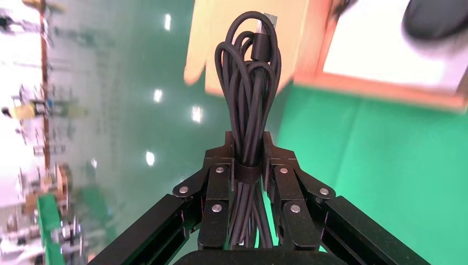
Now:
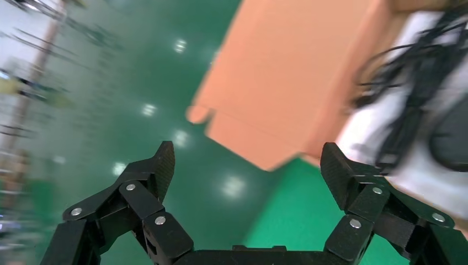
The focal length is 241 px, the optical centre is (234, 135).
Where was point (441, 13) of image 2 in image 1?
out of view
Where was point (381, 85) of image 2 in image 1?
out of view
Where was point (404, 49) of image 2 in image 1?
out of view
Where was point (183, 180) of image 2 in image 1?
[205, 148]
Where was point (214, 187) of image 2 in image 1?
hidden
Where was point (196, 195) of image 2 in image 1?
hidden
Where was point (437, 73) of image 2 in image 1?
out of view
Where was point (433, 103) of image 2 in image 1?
out of view
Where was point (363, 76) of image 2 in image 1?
out of view
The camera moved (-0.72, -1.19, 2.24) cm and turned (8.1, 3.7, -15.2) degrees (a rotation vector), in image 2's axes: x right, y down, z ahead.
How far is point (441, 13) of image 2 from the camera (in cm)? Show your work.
In image 1: out of view, so can't triangulate
Depth by eye ≈ 27.7 cm
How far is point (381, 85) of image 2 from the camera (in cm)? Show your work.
In image 1: out of view, so can't triangulate
Depth by eye ≈ 29.9 cm
